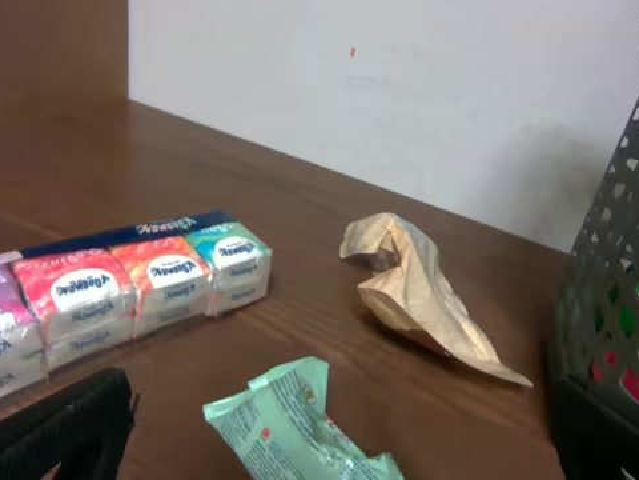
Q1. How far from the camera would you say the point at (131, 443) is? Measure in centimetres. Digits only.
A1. 25.1

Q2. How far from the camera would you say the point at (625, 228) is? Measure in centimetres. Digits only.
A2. 28.2

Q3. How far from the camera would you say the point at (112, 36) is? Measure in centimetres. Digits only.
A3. 64.6

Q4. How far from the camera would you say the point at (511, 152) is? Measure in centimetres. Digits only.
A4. 55.0

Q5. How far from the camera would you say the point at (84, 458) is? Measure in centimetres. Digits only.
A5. 8.4

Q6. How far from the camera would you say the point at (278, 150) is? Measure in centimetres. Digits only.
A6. 67.0

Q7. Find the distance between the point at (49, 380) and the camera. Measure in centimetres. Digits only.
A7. 27.2

